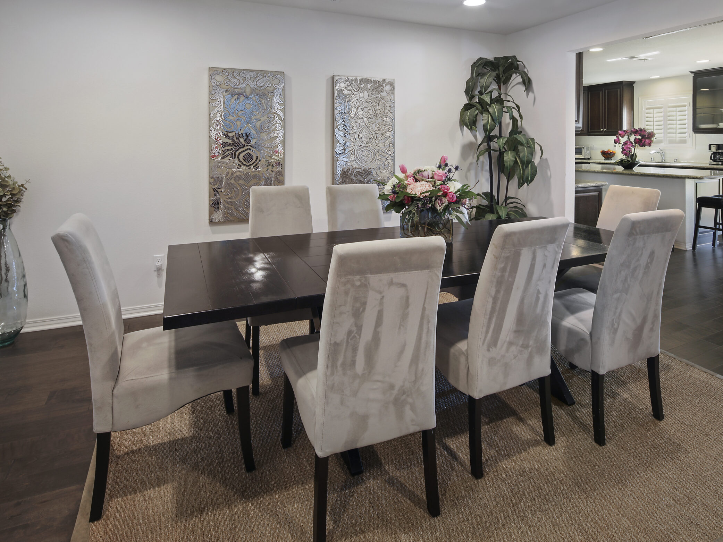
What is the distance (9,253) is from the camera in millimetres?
3528

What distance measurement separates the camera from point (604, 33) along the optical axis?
4.08 metres

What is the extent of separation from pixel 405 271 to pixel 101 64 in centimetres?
325

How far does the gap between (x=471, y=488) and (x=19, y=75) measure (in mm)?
3737

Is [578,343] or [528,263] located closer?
[528,263]

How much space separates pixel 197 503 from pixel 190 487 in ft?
0.37

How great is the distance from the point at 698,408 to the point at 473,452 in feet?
4.06

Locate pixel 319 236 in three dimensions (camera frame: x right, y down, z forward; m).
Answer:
(-0.23, -0.19, 2.98)

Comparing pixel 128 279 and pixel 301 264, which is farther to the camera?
pixel 128 279

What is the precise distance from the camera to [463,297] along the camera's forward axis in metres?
3.07

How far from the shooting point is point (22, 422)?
8.32 feet

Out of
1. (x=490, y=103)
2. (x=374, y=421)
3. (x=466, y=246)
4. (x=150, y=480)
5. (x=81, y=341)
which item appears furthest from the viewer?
(x=490, y=103)

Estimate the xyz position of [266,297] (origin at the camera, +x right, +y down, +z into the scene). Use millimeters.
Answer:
(-325, 91, 1841)

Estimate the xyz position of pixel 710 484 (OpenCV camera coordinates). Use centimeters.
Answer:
(129, 79, 188)

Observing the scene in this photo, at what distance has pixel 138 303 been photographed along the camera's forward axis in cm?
415

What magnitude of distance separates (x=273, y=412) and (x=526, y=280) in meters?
1.38

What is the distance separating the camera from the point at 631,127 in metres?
9.23

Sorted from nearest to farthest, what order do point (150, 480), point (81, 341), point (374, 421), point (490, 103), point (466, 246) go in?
point (374, 421) → point (150, 480) → point (466, 246) → point (81, 341) → point (490, 103)

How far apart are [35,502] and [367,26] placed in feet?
13.1

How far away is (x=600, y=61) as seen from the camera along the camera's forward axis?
22.4 ft

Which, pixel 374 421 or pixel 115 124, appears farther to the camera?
pixel 115 124

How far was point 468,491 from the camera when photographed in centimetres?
193

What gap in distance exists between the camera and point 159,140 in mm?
3961
